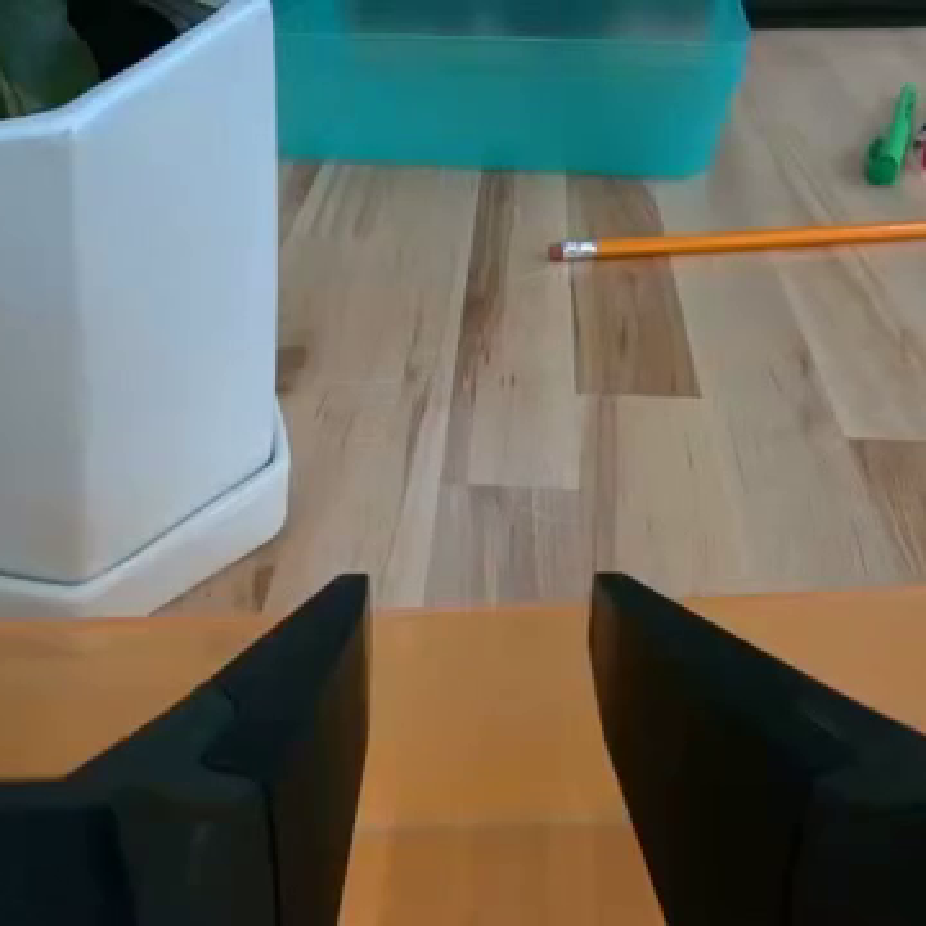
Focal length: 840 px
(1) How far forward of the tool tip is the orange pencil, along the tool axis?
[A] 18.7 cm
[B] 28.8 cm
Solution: B
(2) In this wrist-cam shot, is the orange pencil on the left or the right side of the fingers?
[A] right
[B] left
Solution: A
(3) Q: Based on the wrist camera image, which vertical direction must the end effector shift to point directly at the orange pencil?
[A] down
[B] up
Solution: B
